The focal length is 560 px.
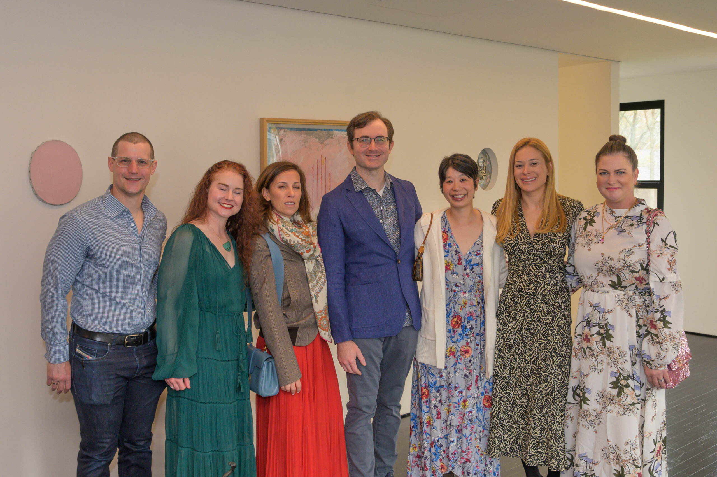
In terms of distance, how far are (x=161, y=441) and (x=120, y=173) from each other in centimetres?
195

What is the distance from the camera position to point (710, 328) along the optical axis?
7.56 metres

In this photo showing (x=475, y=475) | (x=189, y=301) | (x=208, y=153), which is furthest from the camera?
(x=208, y=153)

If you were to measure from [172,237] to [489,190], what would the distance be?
3.67 metres

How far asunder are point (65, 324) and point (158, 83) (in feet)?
5.57

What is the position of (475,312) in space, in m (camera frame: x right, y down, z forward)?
(0.61, 0.38, 2.89)

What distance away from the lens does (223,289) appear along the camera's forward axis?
249 centimetres

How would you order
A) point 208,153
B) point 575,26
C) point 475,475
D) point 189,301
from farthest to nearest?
1. point 575,26
2. point 208,153
3. point 475,475
4. point 189,301

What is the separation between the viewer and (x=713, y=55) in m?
6.47

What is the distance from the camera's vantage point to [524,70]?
18.2ft

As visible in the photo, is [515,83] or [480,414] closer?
[480,414]

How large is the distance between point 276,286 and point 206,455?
80 cm

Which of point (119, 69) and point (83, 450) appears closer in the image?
point (83, 450)

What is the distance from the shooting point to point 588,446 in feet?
9.20

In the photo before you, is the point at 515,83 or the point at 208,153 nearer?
the point at 208,153

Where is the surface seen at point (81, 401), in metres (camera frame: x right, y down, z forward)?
(-1.28, 0.75, 2.57)

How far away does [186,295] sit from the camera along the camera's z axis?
2432mm

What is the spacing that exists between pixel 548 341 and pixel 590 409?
0.39m

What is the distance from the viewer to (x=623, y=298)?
8.96 feet

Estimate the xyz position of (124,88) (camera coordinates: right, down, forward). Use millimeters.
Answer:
(-1440, -925, 3432)

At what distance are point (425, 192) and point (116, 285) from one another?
9.67 ft

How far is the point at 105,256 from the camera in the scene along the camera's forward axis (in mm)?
2545

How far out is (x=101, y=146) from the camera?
3365 millimetres
